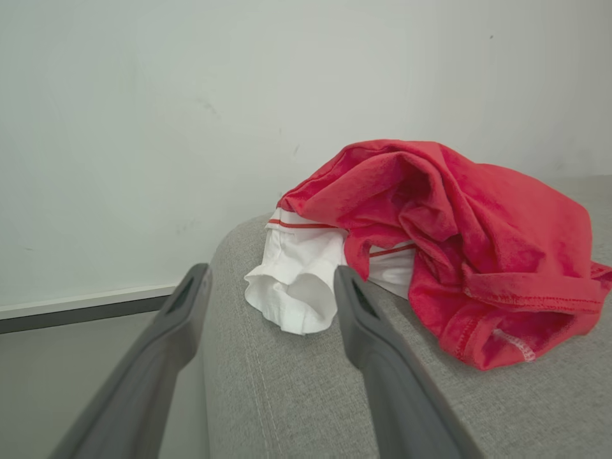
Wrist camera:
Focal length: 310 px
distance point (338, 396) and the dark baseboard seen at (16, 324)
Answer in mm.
~733 millimetres.

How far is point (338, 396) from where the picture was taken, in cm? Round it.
~18 centimetres.

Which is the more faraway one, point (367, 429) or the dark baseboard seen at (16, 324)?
The dark baseboard seen at (16, 324).

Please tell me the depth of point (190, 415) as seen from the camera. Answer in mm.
~468 millimetres.

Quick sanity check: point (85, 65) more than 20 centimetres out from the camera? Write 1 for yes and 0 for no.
1

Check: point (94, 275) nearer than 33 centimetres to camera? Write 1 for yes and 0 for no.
0

